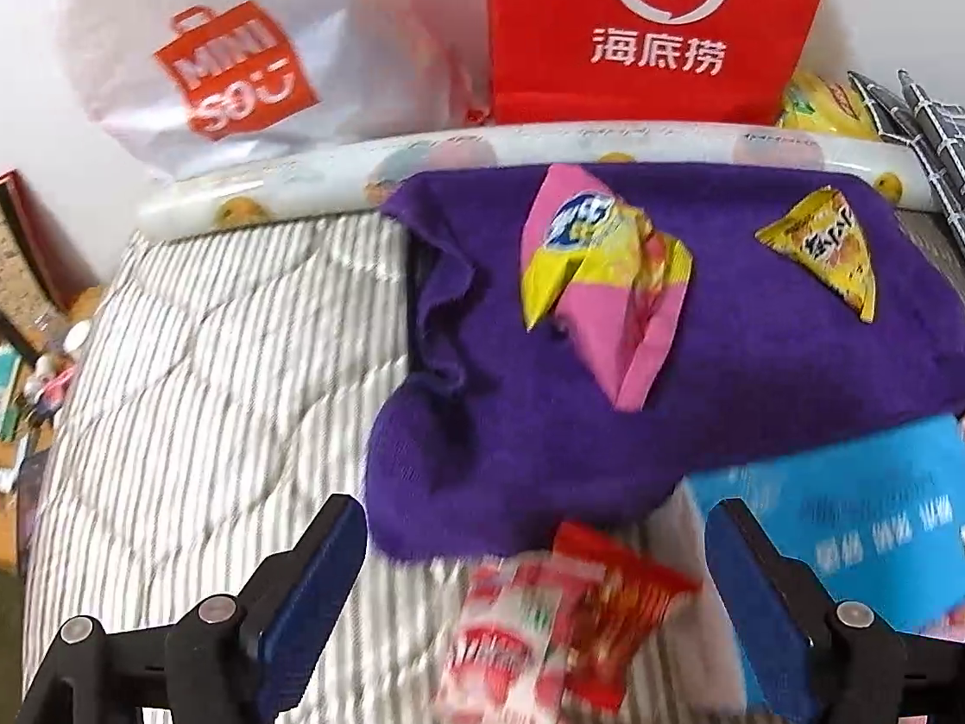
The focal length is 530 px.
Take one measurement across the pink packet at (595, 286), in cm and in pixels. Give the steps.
Physical size ~ 9.3 cm
Edge pixels: (522, 234), (673, 342)
Size in pixels = sqrt((673 - 522)**2 + (342 - 234)**2) = 186 px
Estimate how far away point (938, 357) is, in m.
0.27
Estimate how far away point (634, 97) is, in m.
0.35
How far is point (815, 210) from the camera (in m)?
0.29
